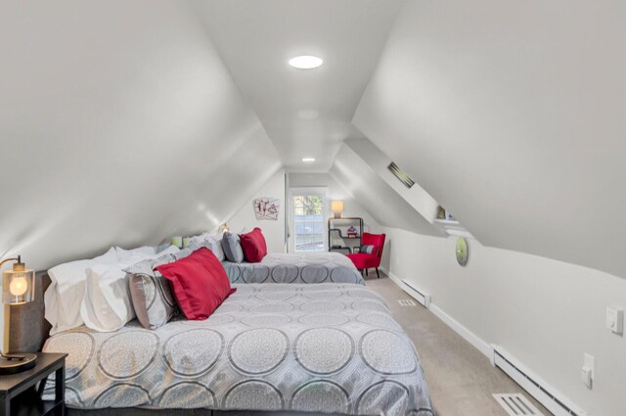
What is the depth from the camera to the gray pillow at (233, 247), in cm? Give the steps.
Edges: (228, 231), (236, 263)
Actual size across the view ≈ 38.5 cm
Size in the image = √((236 - 228)² + (263 - 231)²) = 33 px
Focal length ≈ 390 px
Depth = focal length × actual size / size in the image = 390 × 38.5 / 33 = 455.0 cm
